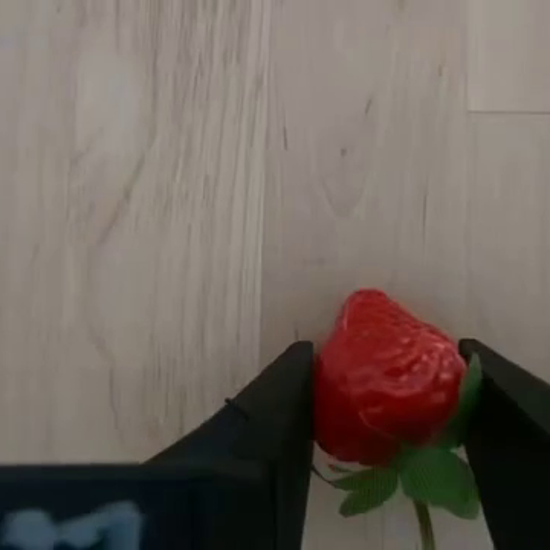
**Question:** the red strawberry at (390, 372) how wide
Answer in a sentence.
**Answer:** I'd say 1.0 inches.

**Question:** Tell me how far into the scene the red strawberry at (390, 372) sits, measured from the camera. Tell me briefly.
**Answer:** 3.5 inches, roughly.

